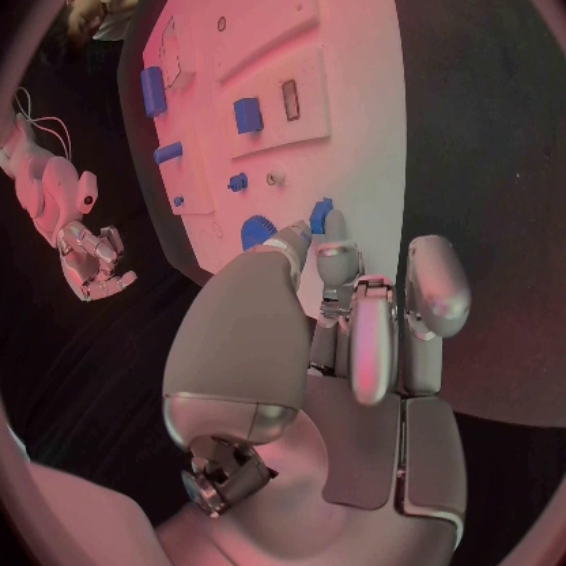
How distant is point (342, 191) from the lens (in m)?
0.130

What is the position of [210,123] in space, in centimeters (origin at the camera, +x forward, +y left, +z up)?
(17.3, 8.7, 14.3)

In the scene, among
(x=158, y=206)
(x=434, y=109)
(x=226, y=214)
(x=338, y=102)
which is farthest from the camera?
(x=158, y=206)

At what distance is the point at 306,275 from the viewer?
0.204 m

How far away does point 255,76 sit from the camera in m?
0.113

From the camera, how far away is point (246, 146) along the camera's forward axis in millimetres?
155

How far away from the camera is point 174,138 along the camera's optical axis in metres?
0.211

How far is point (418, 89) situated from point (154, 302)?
1.317 m

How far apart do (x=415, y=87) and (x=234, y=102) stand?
0.128m

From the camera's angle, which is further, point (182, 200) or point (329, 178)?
point (182, 200)

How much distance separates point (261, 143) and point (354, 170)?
3.22 inches

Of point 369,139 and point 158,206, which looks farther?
point 158,206

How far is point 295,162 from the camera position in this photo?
0.142 meters

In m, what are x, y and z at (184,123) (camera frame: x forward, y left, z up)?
(0.190, 0.134, 0.163)

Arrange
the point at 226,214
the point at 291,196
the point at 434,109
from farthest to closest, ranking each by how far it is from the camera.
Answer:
the point at 226,214 > the point at 291,196 > the point at 434,109

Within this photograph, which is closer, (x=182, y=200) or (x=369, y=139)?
(x=369, y=139)

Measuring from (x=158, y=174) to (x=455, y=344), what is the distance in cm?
56.9

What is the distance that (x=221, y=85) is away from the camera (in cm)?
14.0

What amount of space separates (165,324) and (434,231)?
1096mm

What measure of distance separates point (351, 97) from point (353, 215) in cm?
7.1

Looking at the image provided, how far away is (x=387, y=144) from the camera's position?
9.3cm

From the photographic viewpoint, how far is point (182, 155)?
0.719 ft

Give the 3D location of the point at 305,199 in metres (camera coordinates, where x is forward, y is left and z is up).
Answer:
(0.156, -0.019, 0.059)
